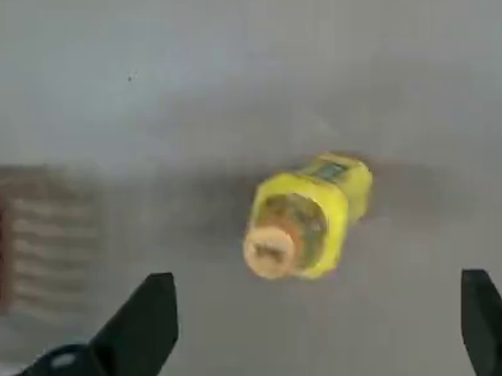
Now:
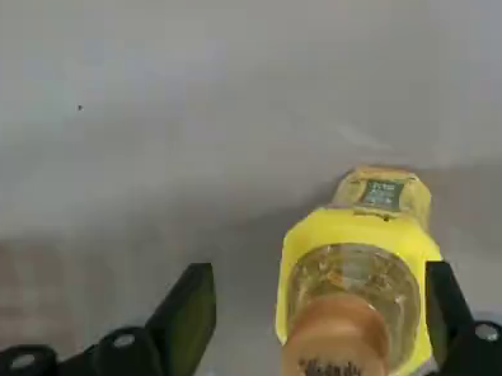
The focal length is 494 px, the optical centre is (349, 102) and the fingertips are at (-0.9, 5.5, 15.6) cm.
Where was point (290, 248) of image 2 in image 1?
[264, 193]
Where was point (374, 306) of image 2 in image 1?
[304, 228]
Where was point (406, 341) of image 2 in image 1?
[321, 251]
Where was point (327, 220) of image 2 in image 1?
[285, 179]
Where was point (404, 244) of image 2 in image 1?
[327, 201]
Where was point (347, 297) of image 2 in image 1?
[287, 221]
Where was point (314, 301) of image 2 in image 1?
[272, 220]
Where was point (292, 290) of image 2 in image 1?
[260, 212]
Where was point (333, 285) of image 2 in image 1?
[282, 214]
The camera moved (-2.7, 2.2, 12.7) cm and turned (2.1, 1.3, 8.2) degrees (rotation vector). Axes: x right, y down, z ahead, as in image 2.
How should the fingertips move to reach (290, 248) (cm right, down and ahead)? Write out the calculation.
Match in image 1: (264, 193)
Lens distortion: small
Without the rotation = (264, 193) rotated by (-2.1, -1.3, -8.2) degrees = (267, 224)
Parallax in y = 224 - 248 = -24 px
Pixels from centre = 224 - 102 = 122 px
Depth = (focal length * move down - pixels from centre * move ahead) / parallax = (494 * 2.2 - 122 * 12.7) / (-24) = (1086.8 - 1549.4) / (-24) = -462.6 / (-24) = 19.3 cm
Right of the camera = (x - centre x) * depth / focal length = (290 - 349) * 19.3 / 494 = -2.3 cm
Down from the camera = (y - centre y) * depth / focal length = (248 - 102) * 19.3 / 494 = 5.7 cm
Offset = (right, down, depth) - fingertips = (-2.3, 5.7, 19.3) - (-0.9, 5.5, 15.6) = (-1.4, 0.2, 3.7) cm
If I closed now, would that point be between the fingertips? no
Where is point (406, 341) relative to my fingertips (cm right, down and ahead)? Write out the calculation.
Match in image 1: (321, 251)
Lens distortion: small
Without the rotation = (321, 251) rotated by (-2.1, -1.3, -8.2) degrees = (333, 274)
Parallax in x = 333 - 406 = -73 px
Pixels from centre = 333 - 349 = -16 px
Depth = (focal length * move right - pixels from centre * move ahead) / parallax = (494 * (-2.7) - (-16) * 12.7) / (-73) = (-1333.8 - (-203.2)) / (-73) = -1130.6 / (-73) = 15.5 cm
Right of the camera = (x - centre x) * depth / focal length = (406 - 349) * 15.5 / 494 = 1.8 cm
Down from the camera = (y - centre y) * depth / focal length = (341 - 102) * 15.5 / 494 = 7.5 cm
Offset = (right, down, depth) - fingertips = (1.8, 7.5, 15.5) - (-0.9, 5.5, 15.6) = (2.7, 2.0, -0.1) cm
If I closed now, would that point be between the fingertips? no
